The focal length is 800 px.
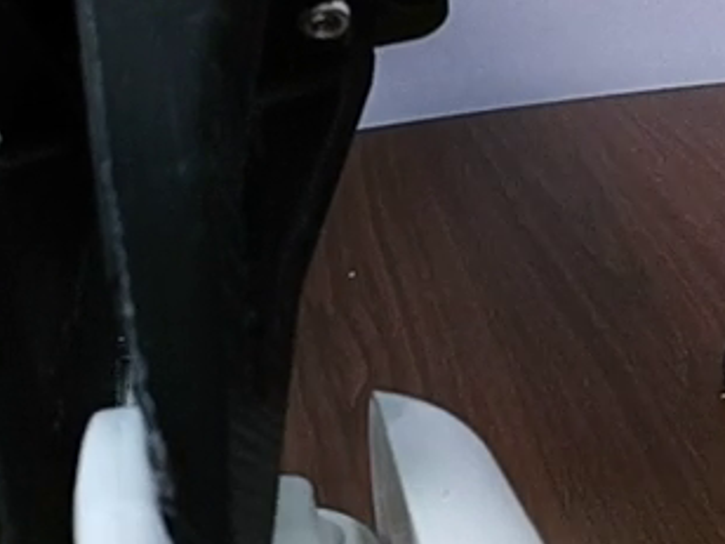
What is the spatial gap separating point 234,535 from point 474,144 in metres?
0.61

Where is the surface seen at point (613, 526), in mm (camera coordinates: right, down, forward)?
(120, 118, 352)

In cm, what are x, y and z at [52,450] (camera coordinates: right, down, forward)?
(-2.8, 1.6, 6.7)

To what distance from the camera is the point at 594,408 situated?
0.41 metres

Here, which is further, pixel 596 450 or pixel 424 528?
pixel 596 450

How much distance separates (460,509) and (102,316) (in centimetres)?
4.5

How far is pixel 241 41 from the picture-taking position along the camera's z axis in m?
0.06

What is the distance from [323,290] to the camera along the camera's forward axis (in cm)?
51.1

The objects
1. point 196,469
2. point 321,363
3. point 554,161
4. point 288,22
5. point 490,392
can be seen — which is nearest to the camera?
point 196,469

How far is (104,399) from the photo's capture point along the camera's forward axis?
0.263ft

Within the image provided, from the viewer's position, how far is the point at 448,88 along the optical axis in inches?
28.68

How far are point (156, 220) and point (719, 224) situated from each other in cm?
54.7

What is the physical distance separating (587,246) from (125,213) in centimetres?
49.9

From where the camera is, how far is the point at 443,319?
48.0 centimetres

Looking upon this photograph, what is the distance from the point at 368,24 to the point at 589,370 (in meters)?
0.37

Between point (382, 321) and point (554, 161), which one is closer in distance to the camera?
point (382, 321)

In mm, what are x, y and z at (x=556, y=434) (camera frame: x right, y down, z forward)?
(101, 83, 400)

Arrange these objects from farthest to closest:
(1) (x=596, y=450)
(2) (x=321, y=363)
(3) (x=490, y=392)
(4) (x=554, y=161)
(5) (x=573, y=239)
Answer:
(4) (x=554, y=161), (5) (x=573, y=239), (2) (x=321, y=363), (3) (x=490, y=392), (1) (x=596, y=450)

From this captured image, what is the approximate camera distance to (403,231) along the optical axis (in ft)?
1.83

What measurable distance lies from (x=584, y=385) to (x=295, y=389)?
0.16 metres

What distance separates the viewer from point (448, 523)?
7.2 centimetres

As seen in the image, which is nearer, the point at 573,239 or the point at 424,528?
the point at 424,528

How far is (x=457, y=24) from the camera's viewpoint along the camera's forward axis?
0.70m
